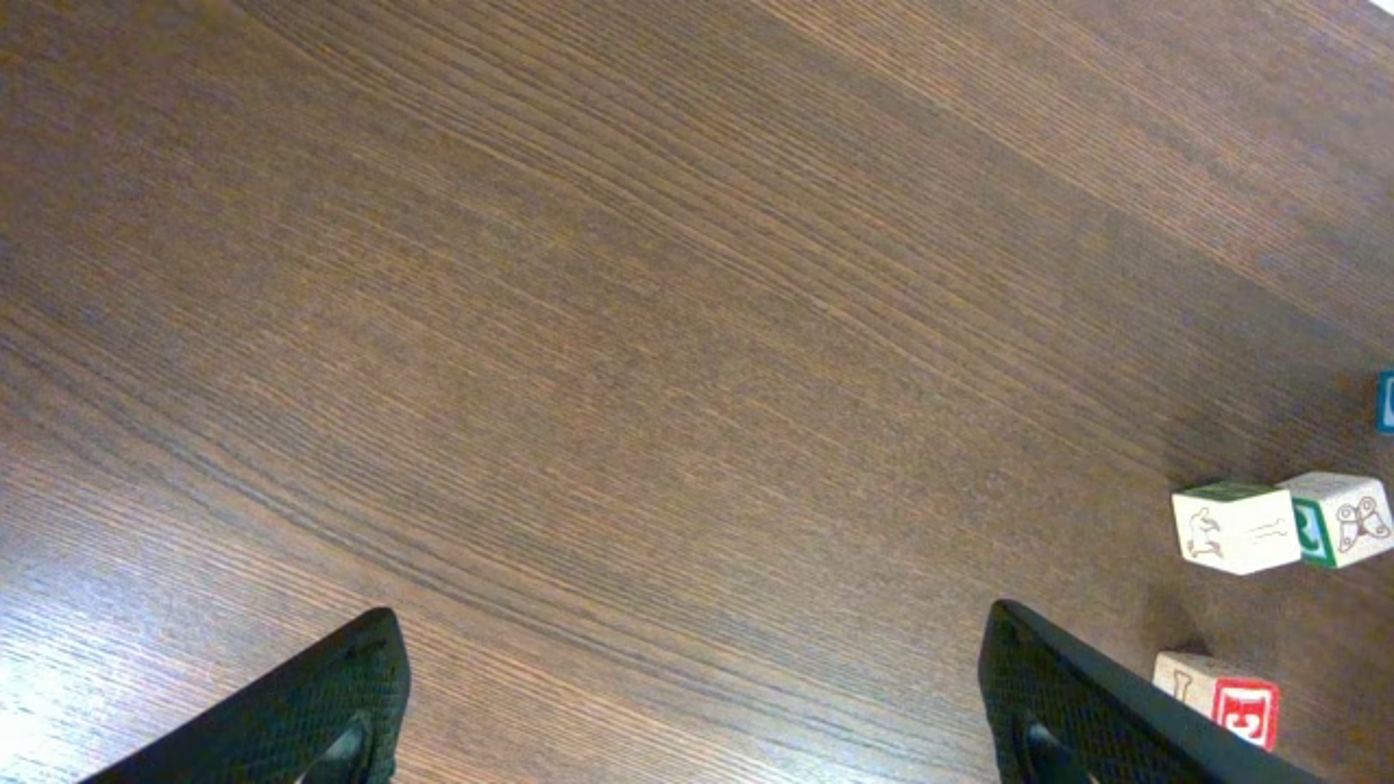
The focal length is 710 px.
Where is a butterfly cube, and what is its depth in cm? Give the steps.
Position in the image: (1338, 499)
Edges: (1328, 474), (1355, 561)
Size in the image = √((1355 - 1328)² + (561 - 474)²) = 91 px
Actual size ≈ 3.7 cm
Distance from the camera = focal length × actual size / size in the image = 710 × 3.7 / 91 = 28.9 cm
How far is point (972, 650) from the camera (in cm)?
30.4
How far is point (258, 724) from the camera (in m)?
0.065
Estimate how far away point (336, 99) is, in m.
0.270
